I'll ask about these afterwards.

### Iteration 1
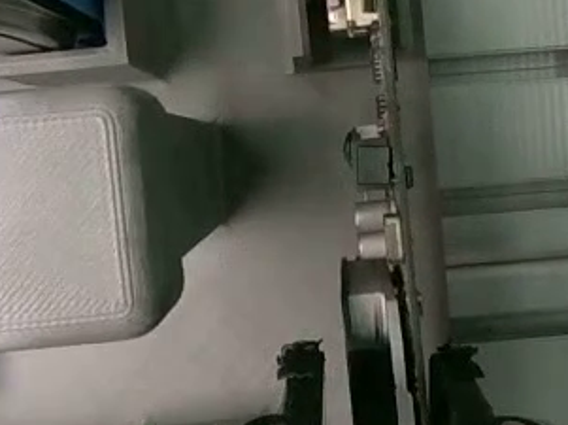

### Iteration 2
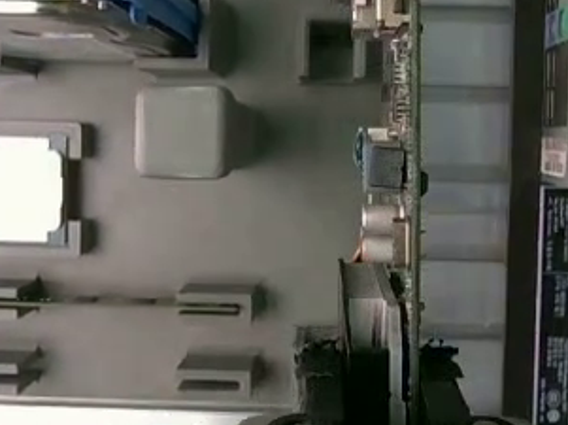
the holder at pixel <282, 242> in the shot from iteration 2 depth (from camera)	37.2 centimetres
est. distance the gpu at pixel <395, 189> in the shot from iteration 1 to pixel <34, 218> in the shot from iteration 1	8.0 centimetres
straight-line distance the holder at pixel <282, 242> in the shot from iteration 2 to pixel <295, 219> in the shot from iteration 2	1.3 centimetres
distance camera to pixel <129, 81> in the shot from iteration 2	36.9 centimetres
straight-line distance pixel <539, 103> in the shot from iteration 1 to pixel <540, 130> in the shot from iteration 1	0.9 centimetres
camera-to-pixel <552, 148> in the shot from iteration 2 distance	32.9 centimetres
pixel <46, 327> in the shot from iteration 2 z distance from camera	38.2 centimetres
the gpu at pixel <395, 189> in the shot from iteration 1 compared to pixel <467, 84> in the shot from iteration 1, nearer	the gpu at pixel <395, 189> in the shot from iteration 1
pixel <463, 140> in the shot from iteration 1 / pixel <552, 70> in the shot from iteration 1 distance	3.4 centimetres
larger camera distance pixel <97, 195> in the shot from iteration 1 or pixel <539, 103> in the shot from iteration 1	pixel <539, 103> in the shot from iteration 1
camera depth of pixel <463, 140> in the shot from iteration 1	22.2 centimetres
